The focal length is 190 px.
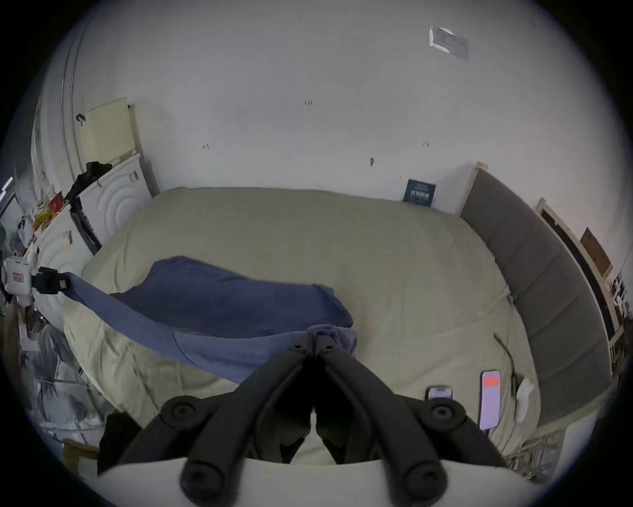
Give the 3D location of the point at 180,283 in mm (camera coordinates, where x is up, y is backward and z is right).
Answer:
(-92, -479, -423)

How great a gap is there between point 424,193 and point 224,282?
107.7 centimetres

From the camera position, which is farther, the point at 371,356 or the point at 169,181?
the point at 169,181

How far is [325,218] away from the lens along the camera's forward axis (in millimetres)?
760

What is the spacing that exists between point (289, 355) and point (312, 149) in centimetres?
98.7

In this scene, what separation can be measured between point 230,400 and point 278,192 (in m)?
0.996

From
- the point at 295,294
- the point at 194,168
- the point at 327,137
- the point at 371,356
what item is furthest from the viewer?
the point at 194,168

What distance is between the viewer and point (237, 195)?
926mm

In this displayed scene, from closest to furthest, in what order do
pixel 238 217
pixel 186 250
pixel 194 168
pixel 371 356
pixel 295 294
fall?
pixel 371 356, pixel 295 294, pixel 186 250, pixel 238 217, pixel 194 168

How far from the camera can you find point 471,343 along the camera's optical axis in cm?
35.3

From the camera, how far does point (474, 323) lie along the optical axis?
389mm

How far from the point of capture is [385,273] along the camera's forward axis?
542 mm

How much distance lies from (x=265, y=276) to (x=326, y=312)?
8.05 inches

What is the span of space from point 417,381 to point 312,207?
2.462 ft

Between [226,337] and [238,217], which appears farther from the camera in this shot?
[238,217]

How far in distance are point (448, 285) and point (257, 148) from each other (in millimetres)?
1085

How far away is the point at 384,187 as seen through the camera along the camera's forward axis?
0.958 meters

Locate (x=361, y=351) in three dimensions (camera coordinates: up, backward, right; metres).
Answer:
(-0.218, -0.378, 0.101)

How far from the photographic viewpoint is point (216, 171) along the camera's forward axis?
1.011 m

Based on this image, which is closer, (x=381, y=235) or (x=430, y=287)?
(x=430, y=287)

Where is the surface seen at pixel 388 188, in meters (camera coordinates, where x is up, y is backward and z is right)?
(0.365, -0.958, 0.399)

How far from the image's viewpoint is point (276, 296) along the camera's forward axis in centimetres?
47.4

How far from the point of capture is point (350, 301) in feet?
1.551
